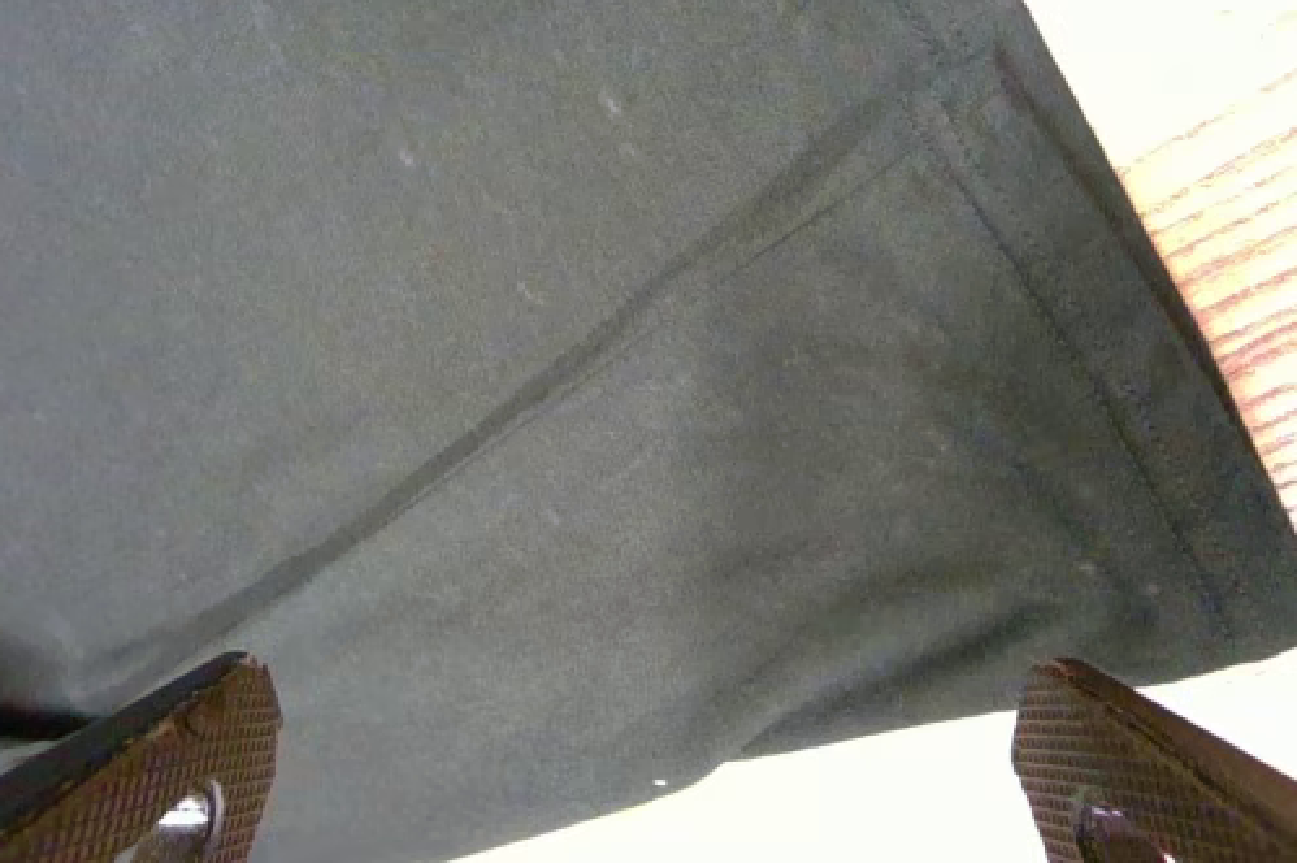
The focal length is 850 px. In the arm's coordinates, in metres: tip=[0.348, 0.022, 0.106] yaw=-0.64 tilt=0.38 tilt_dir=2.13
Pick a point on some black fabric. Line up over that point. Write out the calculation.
Black fabric: at (505, 321)
Where the gripper would land: (816, 409)
Error right in the picture ≈ -0.082 m
Error up in the picture ≈ 0.013 m
Picture right, in the arm's axes = (cos(yaw), sin(yaw)) = (cos(-0.64), sin(-0.64)) = (0.802, -0.597)
Picture up, in the arm's axes = (-sin(yaw), cos(yaw)) = (0.597, 0.802)
Move = error right · picture right + error up · picture up = -0.082 · (0.802, -0.597) + 0.013 · (0.597, 0.802) = (-0.058, 0.059) m
Goal = tip + move = (0.348, 0.022) + (-0.058, 0.059) = (0.290, 0.081) m
Length of the move = √((-0.058)² + 0.059²) = 0.083 m
Lined up before moving (within 0.02 m)? 0.083 ≥ 0.02, so no
